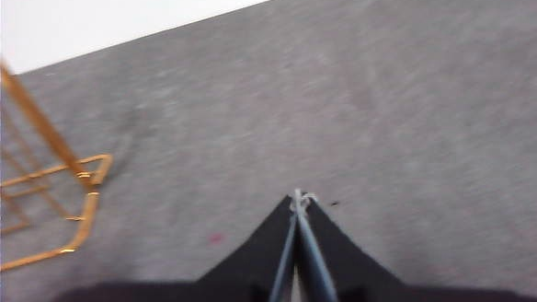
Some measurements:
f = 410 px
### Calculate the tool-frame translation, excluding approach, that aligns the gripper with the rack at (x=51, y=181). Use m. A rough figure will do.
Left by 0.25 meters; down by 0.13 meters

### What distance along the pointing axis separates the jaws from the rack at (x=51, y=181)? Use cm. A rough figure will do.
25 centimeters

